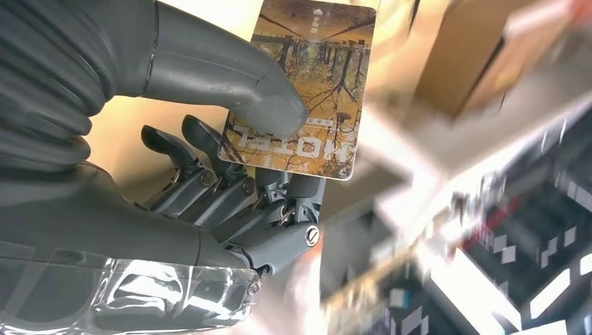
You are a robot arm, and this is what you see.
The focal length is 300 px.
Depth of the point at <126, 183> from the viewer in cm? Roughly is fine. Return JSON.
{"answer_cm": 47}
The point at <155, 159> is how far from the camera in cm? Roughly is fine. Return JSON.
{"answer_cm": 47}
Give an estimate of the distance between the point at <155, 159> and the point at <126, 183>. Report lengths in cm. Roughly is fine. Return JSON.
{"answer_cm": 6}
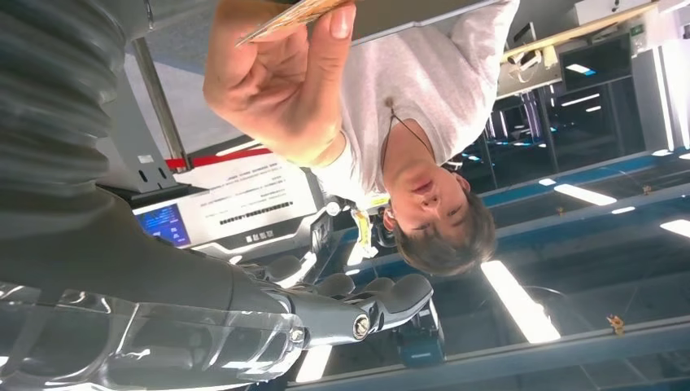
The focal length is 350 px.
Depth of the point at <360, 32> from the viewer in cm? Roughly is fine. Return JSON.
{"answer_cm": 25}
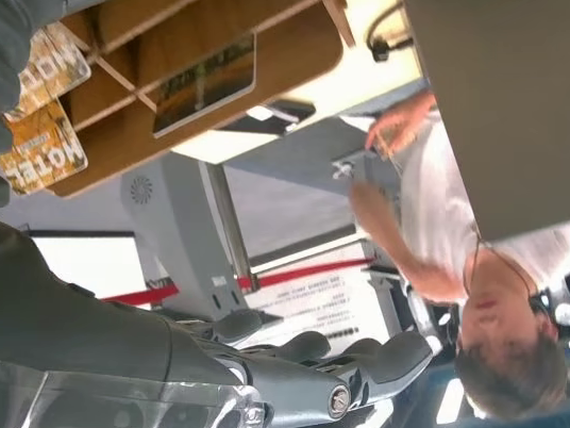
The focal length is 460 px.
Depth of the point at <240, 36> from the viewer in cm? Roughly is fine. Return JSON.
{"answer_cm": 21}
